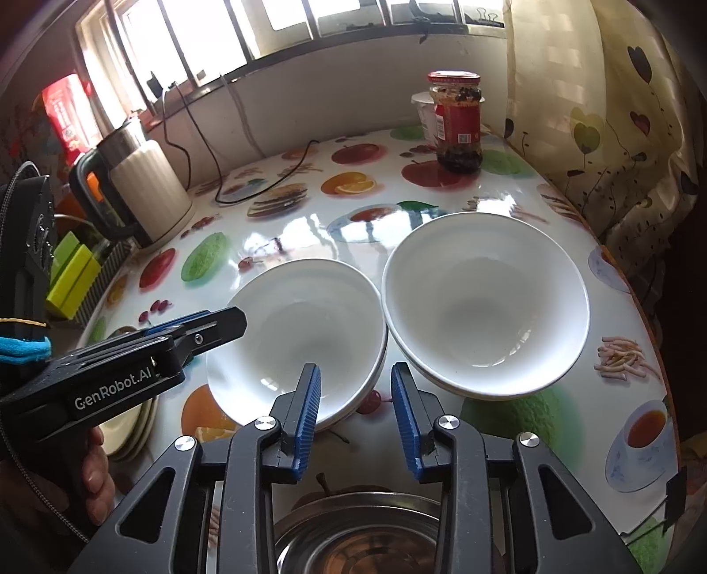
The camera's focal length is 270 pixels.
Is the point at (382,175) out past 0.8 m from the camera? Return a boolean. false
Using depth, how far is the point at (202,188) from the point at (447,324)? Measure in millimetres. My estimate is 609 mm.
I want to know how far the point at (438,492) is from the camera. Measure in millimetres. Roughly 125 mm from the viewpoint.
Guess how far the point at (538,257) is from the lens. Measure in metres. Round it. Looks like 0.13 m.
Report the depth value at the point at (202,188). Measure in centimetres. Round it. Maybe 52 cm.
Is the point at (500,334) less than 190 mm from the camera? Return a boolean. true
